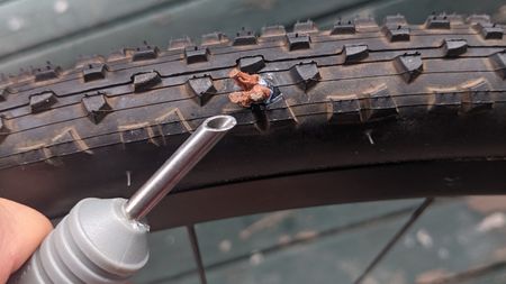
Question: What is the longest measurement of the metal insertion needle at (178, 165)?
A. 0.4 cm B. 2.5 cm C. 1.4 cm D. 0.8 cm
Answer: B

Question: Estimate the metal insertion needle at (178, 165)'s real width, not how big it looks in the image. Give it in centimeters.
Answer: 0.4 cm.

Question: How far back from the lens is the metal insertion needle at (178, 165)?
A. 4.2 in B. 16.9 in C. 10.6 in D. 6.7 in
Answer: D

